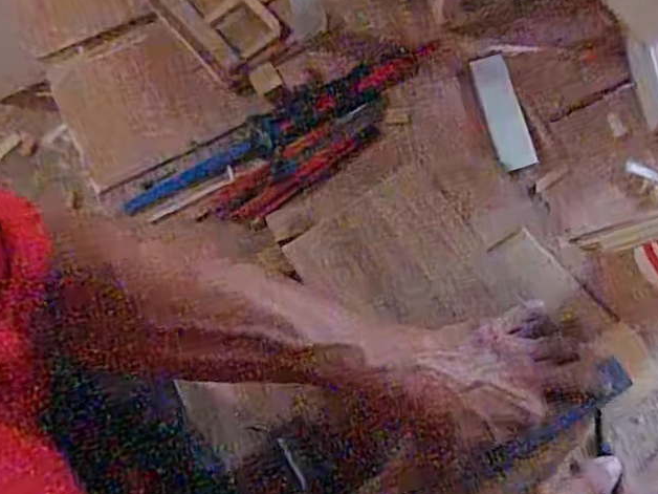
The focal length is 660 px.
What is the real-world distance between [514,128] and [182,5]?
1.079 feet

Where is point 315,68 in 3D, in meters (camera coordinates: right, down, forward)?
(-0.010, -0.161, 0.611)

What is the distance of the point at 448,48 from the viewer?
0.595 meters

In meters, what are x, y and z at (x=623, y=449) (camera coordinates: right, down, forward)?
(0.225, 0.154, 0.482)

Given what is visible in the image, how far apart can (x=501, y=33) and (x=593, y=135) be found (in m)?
0.125

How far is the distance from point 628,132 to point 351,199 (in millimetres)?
252

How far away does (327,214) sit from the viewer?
55.2 cm

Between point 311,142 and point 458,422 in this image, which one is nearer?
point 458,422

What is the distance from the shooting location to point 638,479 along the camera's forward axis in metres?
0.475

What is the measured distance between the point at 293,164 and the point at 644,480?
1.243 feet

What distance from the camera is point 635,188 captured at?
0.541 metres

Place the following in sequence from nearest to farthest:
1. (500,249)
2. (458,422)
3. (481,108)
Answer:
1. (458,422)
2. (500,249)
3. (481,108)

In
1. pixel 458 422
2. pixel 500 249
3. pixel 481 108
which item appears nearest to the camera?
pixel 458 422

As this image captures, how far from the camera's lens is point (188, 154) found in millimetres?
600

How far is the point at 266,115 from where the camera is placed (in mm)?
601

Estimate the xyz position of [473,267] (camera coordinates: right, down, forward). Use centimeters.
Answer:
(11.5, 1.7, 51.7)

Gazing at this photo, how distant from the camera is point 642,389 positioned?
19.22 inches

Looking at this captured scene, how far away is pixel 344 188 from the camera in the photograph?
1.844ft

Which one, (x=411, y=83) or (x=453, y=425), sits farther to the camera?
(x=411, y=83)

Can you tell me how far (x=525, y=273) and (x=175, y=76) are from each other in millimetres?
361

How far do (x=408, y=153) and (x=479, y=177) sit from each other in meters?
0.064

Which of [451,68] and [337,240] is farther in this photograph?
[451,68]

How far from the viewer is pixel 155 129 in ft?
2.001
